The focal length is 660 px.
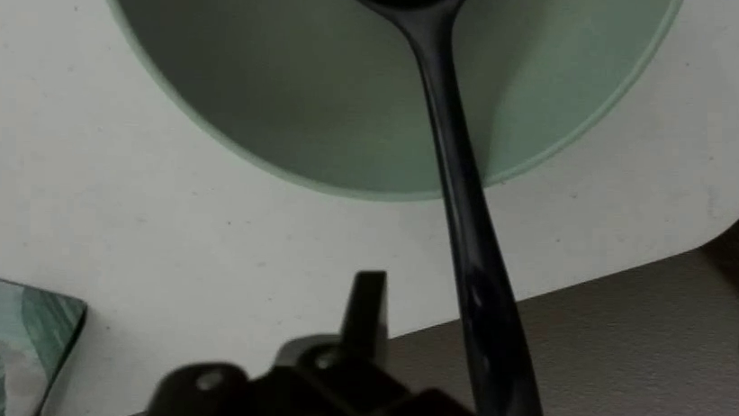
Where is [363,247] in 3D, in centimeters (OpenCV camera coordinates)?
(-0.2, 1.7, 29.4)

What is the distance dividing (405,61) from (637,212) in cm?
13.1

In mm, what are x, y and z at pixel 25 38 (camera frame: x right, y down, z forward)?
(-117, -58, 245)

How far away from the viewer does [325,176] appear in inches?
7.50

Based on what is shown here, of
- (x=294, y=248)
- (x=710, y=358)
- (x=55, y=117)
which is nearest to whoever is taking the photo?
(x=55, y=117)

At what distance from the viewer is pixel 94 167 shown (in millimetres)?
271

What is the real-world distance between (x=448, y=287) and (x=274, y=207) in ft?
0.29

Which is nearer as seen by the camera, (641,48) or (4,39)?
(641,48)

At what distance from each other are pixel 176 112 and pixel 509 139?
0.13 meters

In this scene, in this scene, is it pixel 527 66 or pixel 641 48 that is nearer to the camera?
pixel 641 48

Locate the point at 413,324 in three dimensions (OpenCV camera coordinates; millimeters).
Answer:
(22, 57, 319)

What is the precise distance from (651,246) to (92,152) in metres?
0.24

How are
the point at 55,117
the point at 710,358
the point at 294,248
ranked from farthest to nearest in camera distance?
the point at 710,358 → the point at 294,248 → the point at 55,117

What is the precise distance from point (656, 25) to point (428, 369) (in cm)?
38.2

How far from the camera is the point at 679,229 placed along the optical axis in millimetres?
289

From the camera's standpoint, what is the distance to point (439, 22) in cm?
19.2

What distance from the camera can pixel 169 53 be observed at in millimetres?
172

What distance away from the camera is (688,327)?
0.51m

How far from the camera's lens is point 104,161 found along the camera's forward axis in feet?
0.89

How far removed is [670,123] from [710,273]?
343mm

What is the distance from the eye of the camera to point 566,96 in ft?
0.64

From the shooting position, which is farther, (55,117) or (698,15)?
(55,117)

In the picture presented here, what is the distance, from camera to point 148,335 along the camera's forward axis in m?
0.32
